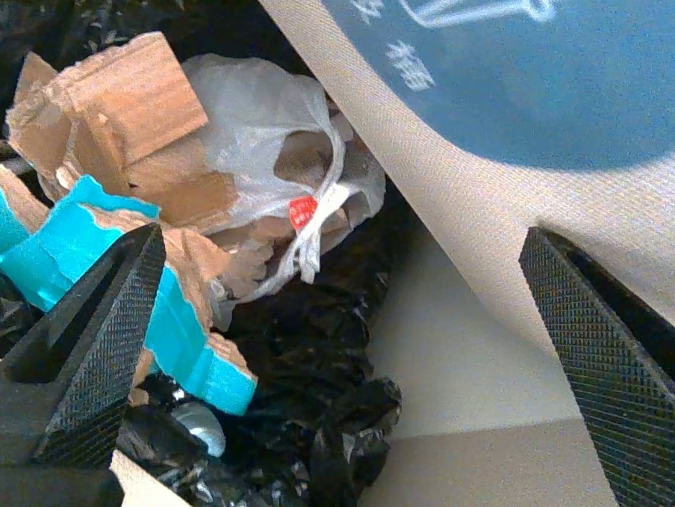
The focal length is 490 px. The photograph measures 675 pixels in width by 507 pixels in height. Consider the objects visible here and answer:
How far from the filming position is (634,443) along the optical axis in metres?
0.09

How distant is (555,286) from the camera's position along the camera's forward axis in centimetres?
11.9

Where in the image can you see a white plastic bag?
[265,127]

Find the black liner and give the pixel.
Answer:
(304, 374)

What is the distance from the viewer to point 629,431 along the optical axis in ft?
0.29

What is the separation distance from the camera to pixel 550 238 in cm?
12.6
